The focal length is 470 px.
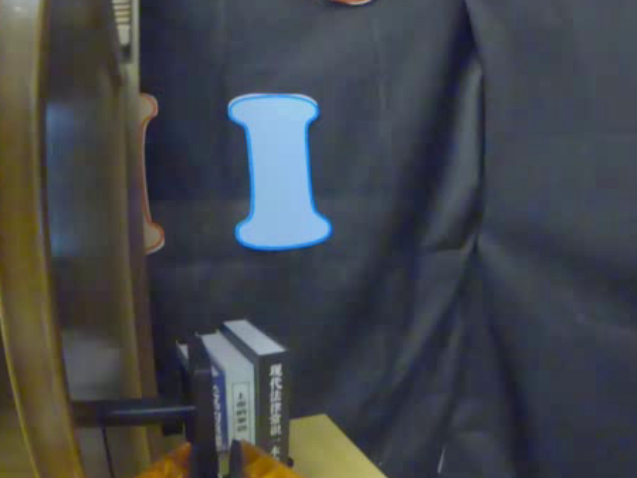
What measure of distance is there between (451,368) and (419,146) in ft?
1.820

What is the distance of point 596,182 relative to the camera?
71.9 cm

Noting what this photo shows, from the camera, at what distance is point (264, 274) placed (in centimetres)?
77.5

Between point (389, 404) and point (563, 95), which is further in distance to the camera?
point (389, 404)

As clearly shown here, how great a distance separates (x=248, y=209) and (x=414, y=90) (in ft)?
1.458

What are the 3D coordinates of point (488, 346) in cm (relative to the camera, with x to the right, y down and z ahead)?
(39.0, 26.1, 94.2)

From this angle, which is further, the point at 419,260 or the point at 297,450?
the point at 419,260

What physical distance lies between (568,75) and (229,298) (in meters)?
0.814

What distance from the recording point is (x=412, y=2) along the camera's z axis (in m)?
0.889

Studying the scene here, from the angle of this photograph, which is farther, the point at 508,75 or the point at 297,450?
the point at 508,75

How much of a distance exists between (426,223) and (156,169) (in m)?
0.538

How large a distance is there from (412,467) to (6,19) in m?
1.206

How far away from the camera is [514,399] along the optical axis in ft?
2.865

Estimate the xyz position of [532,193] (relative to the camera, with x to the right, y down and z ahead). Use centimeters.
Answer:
(43.5, -10.3, 83.9)

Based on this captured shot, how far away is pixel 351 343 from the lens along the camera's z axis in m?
0.875

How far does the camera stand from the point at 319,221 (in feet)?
2.646

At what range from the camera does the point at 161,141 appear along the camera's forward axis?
0.699m

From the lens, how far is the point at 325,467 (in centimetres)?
65.3

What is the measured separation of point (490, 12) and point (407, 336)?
843 millimetres

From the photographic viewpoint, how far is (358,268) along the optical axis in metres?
0.844

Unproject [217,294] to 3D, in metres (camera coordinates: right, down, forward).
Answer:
(-0.168, 0.106, 0.744)
